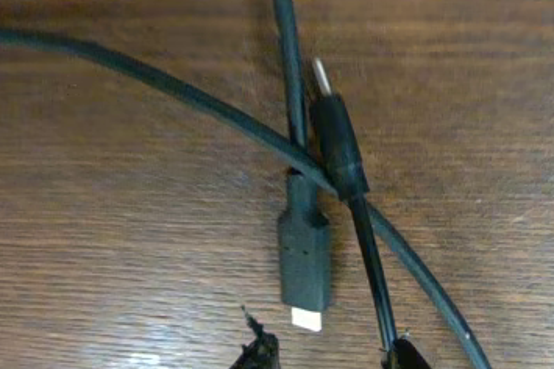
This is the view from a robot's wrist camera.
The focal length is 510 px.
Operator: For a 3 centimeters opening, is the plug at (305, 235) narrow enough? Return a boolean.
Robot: True
